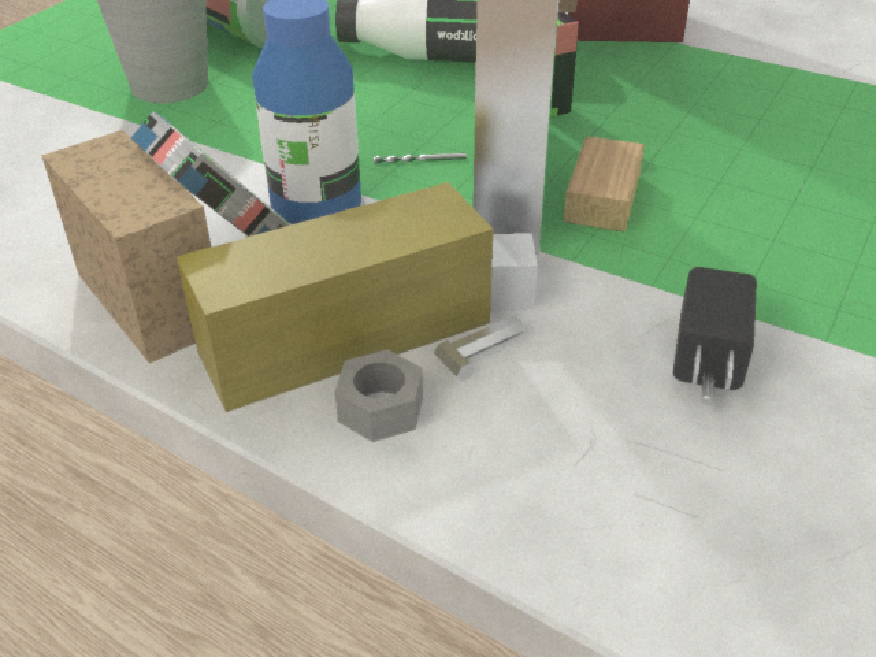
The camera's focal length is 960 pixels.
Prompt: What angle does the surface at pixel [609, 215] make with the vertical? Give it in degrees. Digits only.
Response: 0

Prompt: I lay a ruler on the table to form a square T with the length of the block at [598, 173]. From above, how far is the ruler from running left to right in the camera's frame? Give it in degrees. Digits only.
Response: 17

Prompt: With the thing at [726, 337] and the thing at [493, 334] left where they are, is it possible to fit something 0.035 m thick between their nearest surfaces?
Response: yes

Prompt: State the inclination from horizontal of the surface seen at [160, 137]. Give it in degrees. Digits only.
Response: 35

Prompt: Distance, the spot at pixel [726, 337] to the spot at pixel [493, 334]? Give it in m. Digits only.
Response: 0.097

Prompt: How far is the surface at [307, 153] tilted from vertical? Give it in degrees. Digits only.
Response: 0

